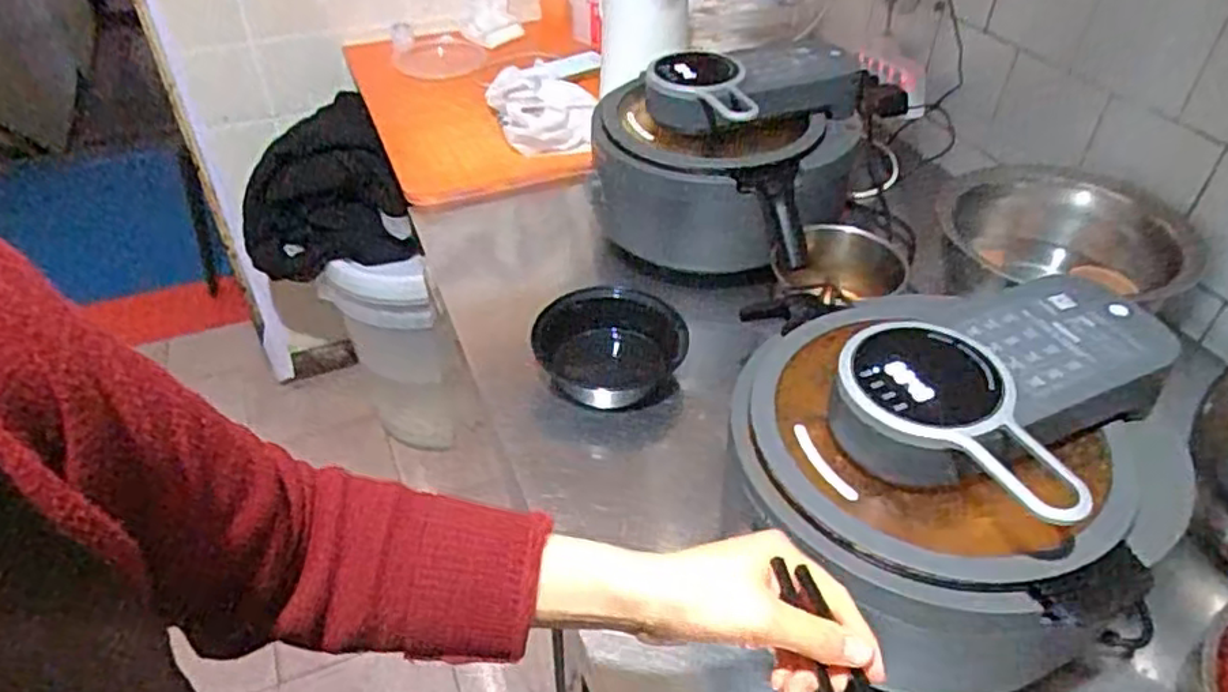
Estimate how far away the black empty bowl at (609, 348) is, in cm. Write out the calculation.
Endpoints: (529, 342), (689, 342)
True span ≈ 17.9 cm
Span in pixels = 689 − 529 = 160 px
Focal length ≈ 790 px
Depth = focal length × true span / span in pixels = 790 × 17.9 / 160 = 88.4 cm
